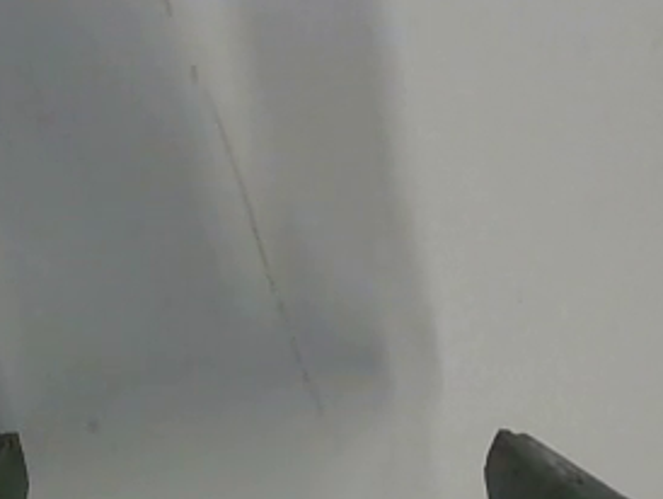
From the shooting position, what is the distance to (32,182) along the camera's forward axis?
0.481 feet

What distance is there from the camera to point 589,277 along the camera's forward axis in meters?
0.185

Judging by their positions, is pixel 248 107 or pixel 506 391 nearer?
pixel 248 107

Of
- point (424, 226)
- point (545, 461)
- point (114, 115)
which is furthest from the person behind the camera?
point (424, 226)

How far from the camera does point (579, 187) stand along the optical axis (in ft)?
0.592

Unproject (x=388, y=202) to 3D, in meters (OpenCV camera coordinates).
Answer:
(0.010, -0.008, 0.168)

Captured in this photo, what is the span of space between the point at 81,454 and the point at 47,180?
1.86 inches

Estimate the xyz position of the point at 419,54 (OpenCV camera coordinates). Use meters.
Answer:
(0.015, -0.033, 0.165)

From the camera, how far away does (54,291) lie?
5.95 inches

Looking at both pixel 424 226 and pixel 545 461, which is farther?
pixel 424 226

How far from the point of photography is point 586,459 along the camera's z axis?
19.4 centimetres

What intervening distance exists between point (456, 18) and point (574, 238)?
4.8 centimetres

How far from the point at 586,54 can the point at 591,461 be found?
8.1 cm

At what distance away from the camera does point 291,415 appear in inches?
6.69

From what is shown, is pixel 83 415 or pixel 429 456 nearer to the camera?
pixel 83 415

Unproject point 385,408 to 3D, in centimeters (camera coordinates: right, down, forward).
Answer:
(1.0, 3.0, 17.6)

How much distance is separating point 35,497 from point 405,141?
89mm

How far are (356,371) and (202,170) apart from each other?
0.154 ft

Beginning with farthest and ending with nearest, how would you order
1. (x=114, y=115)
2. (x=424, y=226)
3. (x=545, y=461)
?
(x=424, y=226) > (x=114, y=115) > (x=545, y=461)

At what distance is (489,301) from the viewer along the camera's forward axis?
179mm

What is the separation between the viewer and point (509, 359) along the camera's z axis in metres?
0.183

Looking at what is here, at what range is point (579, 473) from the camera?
0.124 metres

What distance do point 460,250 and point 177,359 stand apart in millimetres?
55
